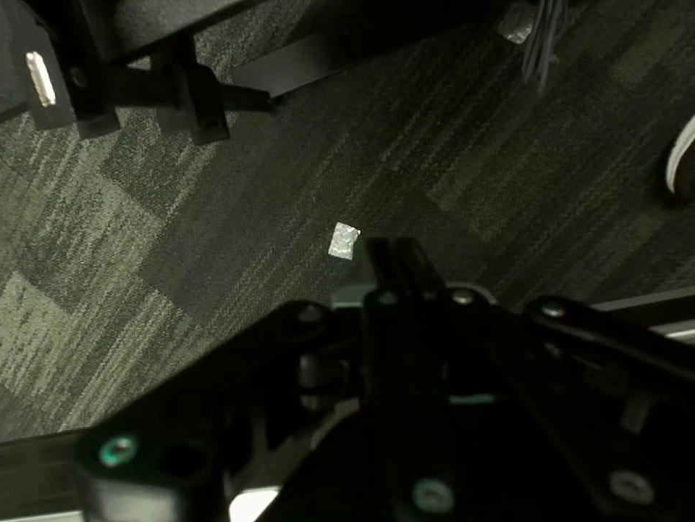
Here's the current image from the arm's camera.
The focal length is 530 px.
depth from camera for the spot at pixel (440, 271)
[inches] about 37.0 inches
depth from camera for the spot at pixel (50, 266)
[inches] about 44.3 inches
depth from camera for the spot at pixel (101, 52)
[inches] about 11.2 inches
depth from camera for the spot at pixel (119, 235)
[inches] about 42.2 inches
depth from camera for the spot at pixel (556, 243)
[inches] about 35.0 inches
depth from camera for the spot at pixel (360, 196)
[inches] about 37.2 inches
